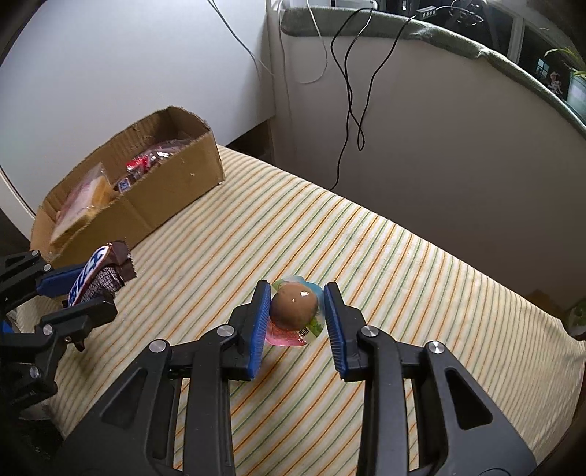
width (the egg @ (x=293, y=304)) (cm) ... 2.2
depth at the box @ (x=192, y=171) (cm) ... 19.3
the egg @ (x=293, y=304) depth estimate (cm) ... 10.8
